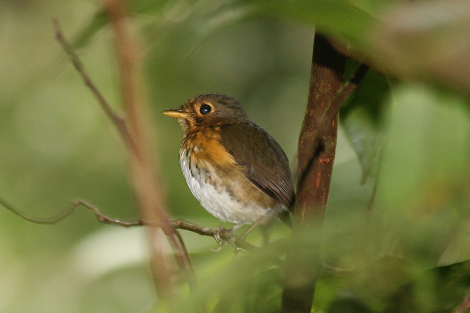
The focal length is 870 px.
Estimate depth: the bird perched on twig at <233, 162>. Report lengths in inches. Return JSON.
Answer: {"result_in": 22}
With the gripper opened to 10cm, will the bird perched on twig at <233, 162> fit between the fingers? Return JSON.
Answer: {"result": true}
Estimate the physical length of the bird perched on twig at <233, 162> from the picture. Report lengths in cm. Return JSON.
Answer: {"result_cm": 10}
